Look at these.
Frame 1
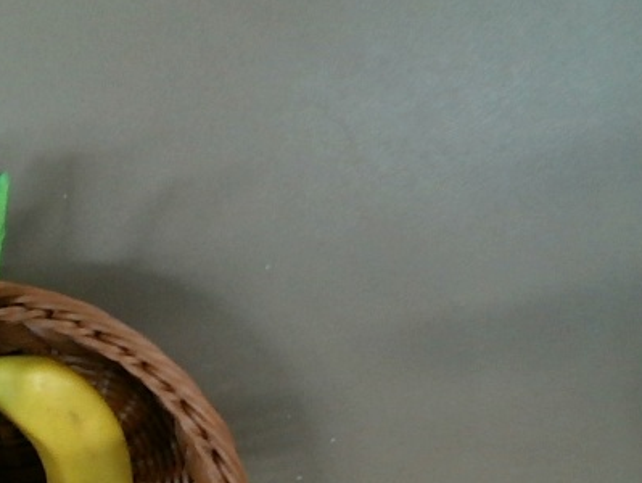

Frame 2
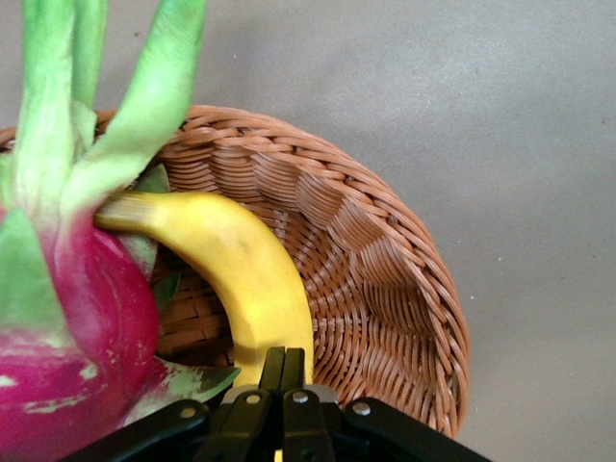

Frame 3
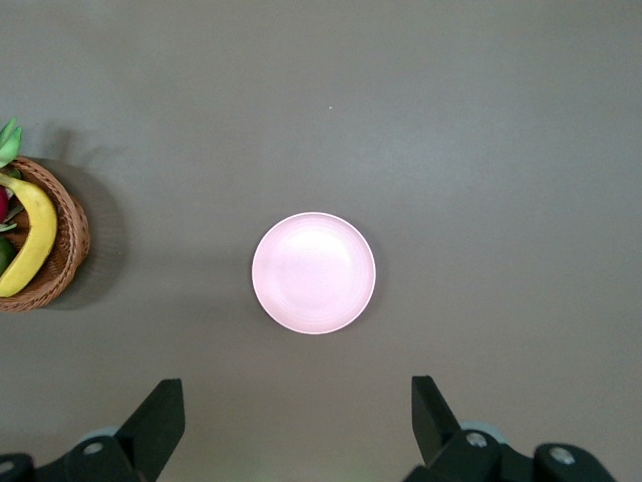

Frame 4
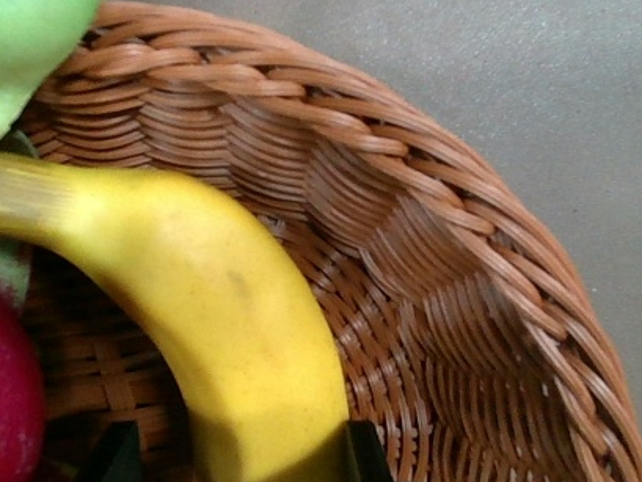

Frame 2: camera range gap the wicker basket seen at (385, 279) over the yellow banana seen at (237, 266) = 1.8 in
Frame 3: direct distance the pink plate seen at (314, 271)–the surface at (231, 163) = 8.6 in
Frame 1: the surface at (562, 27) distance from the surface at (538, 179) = 3.1 in
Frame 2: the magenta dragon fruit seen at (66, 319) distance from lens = 4.2 in
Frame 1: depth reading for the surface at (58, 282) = 12.7 in
